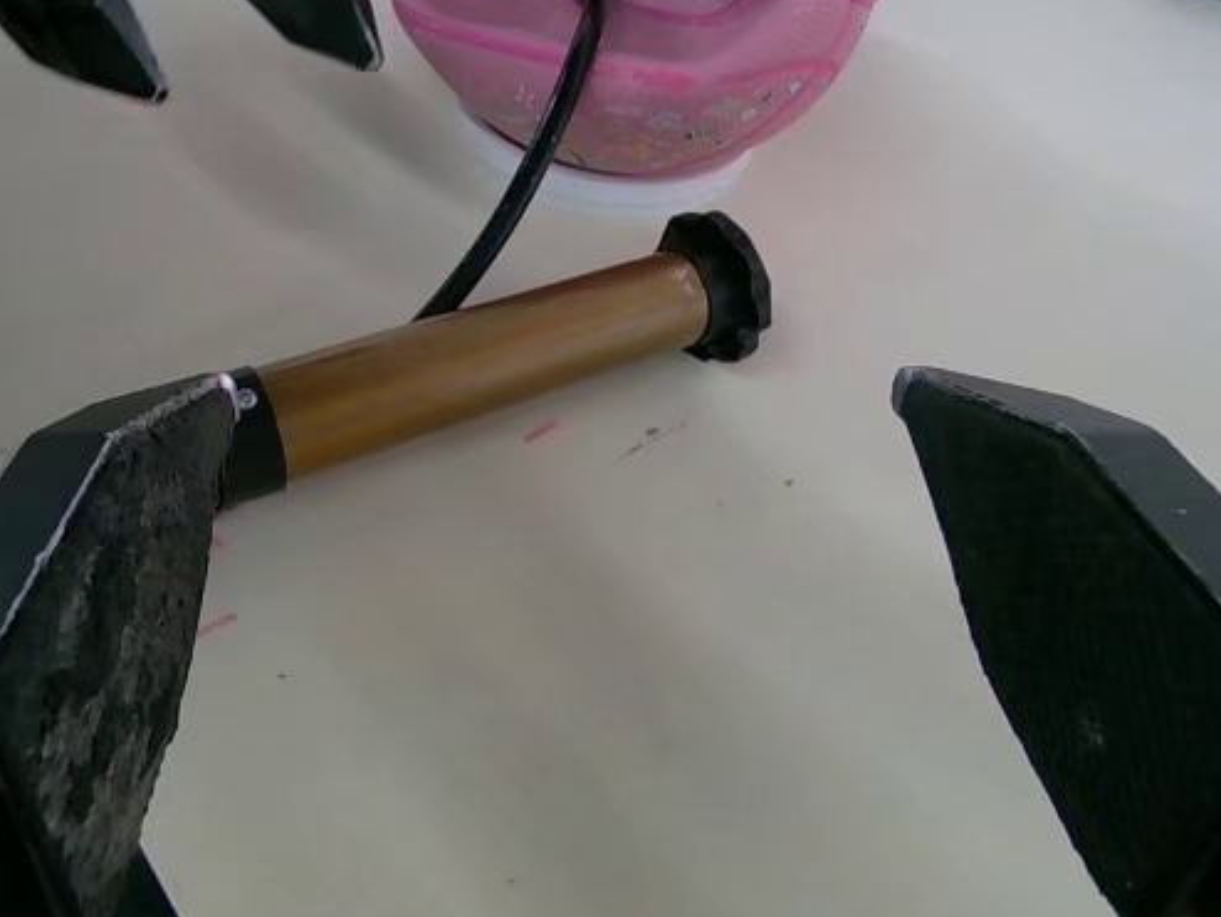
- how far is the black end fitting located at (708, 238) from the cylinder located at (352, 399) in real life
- around 11.5 cm
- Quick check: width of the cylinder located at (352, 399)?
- around 2.5 cm
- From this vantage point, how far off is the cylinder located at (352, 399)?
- around 22.9 cm
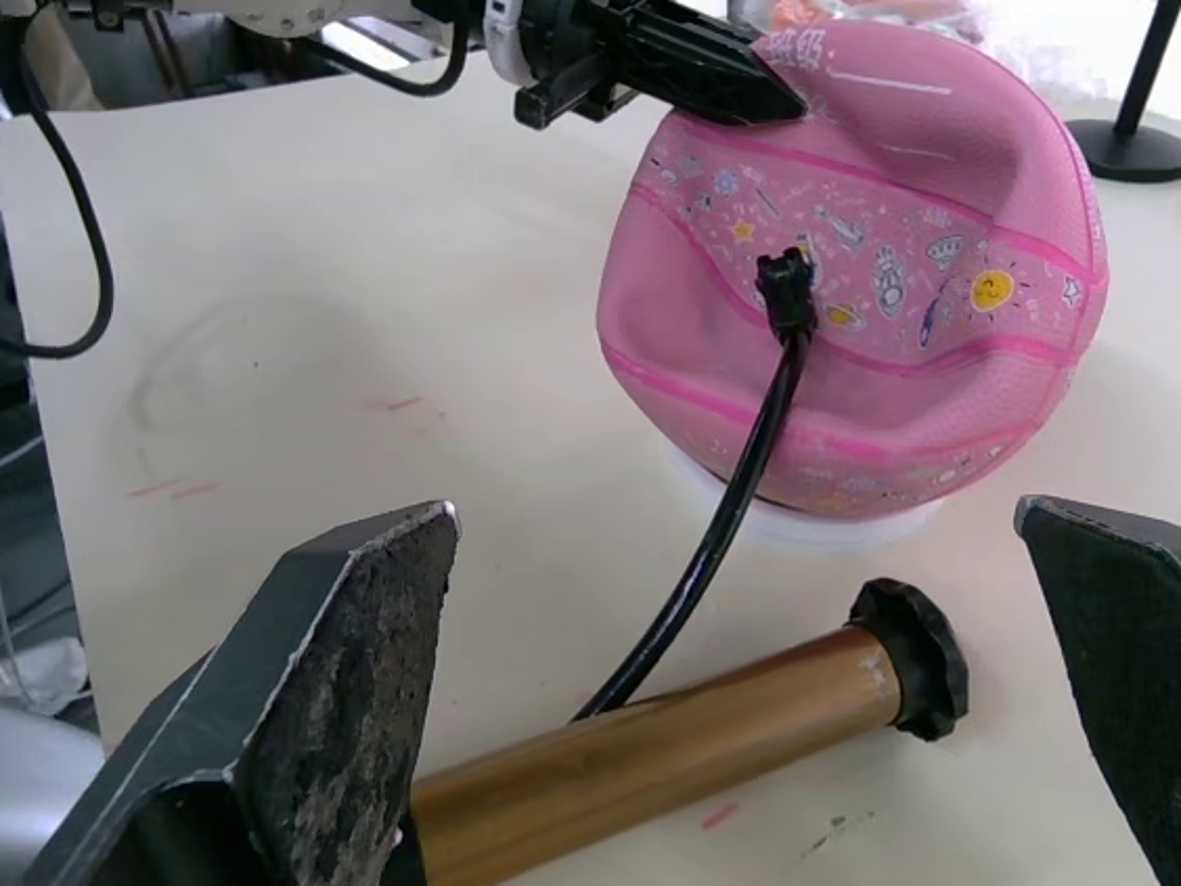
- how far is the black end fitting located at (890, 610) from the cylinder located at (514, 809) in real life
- around 11.3 cm
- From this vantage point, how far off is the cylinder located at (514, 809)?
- around 18.7 cm
